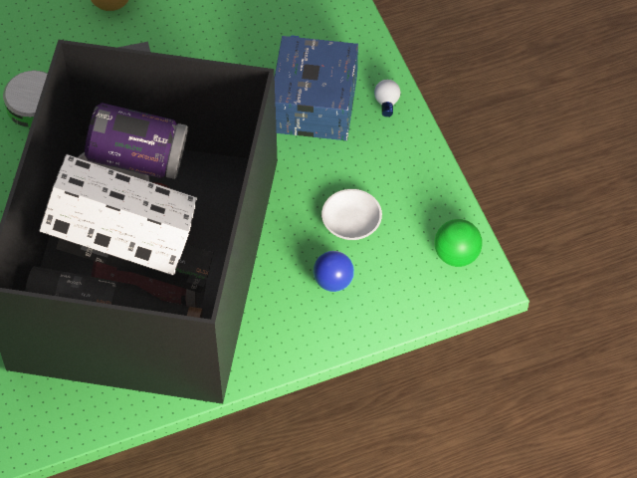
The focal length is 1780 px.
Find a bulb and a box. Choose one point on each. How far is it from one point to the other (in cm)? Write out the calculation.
Bulb: pixel (387, 96), depth: about 260.8 cm
Box: pixel (315, 87), depth: about 256.1 cm
Gap across the image: about 10.7 cm
Depth gap = 260.8 - 256.1 = 4.7 cm
Straight-line distance = sqrt(gap across the image^2 + depth gap^2) = sqrt(10.7^2 + 4.7^2) = 11.7 cm
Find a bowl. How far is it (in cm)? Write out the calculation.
Location: (351, 214)
Edge pixels: (321, 214), (381, 214)
Span in pixels = 381 - 321 = 60 px
Physical span: about 8.5 cm
Depth = focal length * physical span / span in pixels = 1780 * 8.5 / 60 = 252.2 cm
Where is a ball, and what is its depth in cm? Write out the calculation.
Location: (458, 242)
Edge pixels: (441, 226), (474, 259)
Span in pixels = sqrt((474 - 441)^2 + (259 - 226)^2) = 47 px
Physical span: about 6.5 cm
Depth = focal length * physical span / span in pixels = 1780 * 6.5 / 47 = 246.2 cm
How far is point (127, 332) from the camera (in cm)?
225.0
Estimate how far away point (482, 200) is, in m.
3.468
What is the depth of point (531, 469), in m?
3.166
